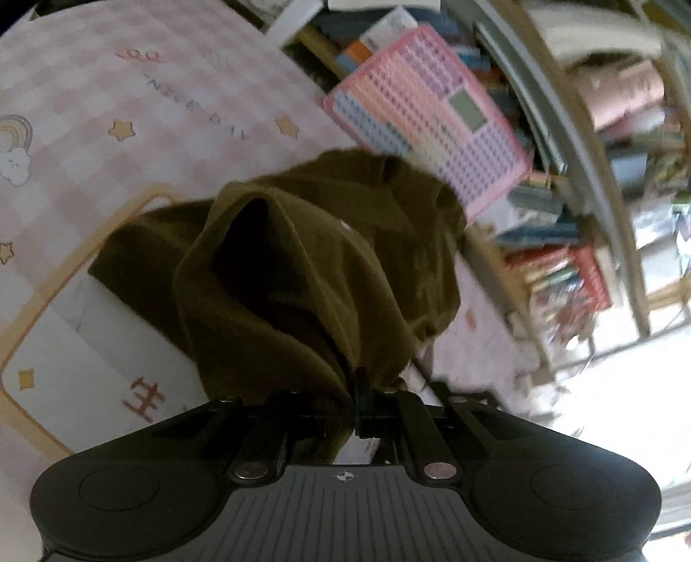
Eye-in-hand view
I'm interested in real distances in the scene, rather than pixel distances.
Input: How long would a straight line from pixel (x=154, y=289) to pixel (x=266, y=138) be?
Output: 218 mm.
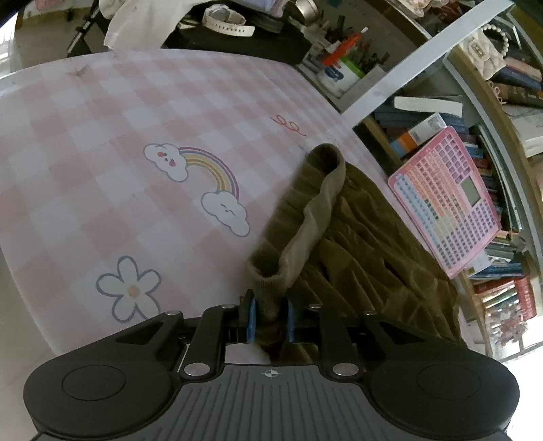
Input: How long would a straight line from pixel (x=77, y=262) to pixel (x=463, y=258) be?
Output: 712 mm.
